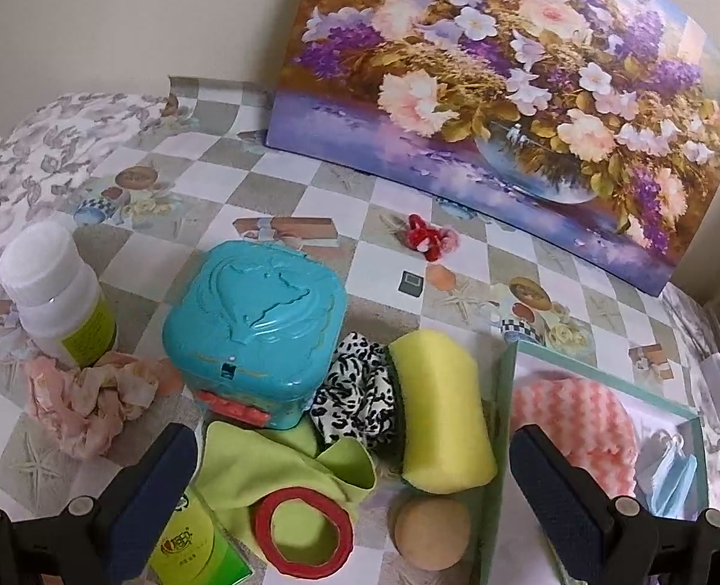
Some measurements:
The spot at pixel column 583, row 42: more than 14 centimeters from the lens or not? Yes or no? Yes.
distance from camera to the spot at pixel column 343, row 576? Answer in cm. 17.0
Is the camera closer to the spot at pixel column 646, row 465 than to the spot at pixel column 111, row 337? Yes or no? No.
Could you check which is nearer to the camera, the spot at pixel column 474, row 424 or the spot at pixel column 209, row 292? spot at pixel column 209, row 292
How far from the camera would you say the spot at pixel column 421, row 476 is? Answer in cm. 17.4
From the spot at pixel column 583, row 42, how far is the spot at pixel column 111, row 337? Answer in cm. 52.5
